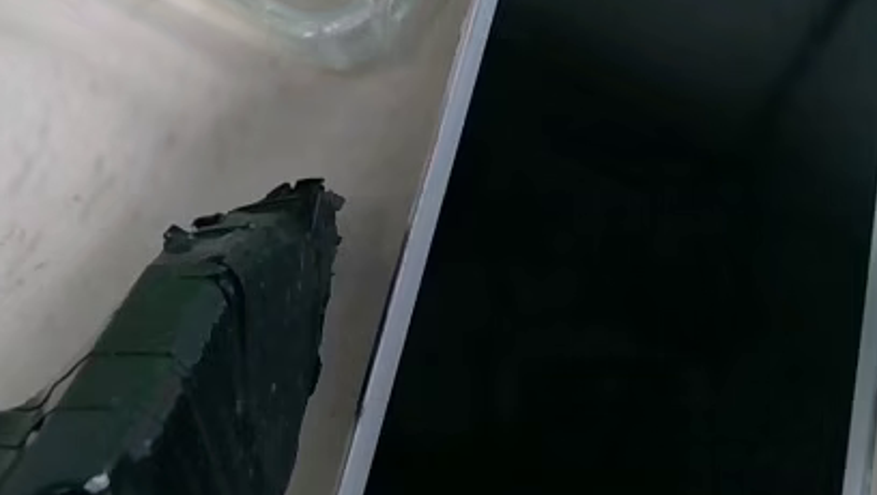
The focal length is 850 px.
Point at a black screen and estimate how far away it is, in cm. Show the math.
Pixel: (650, 246)
Endpoints: (443, 206), (860, 310)
Size in pixels = sqrt((860 - 443)^2 + (310 - 206)^2) = 430 px
Real size ≈ 4.8 cm
Distance = focal length * real size / size in pixels = 850 * 4.8 / 430 = 9.5 cm
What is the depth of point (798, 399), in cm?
9.0
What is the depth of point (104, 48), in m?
0.12
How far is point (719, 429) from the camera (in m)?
0.09
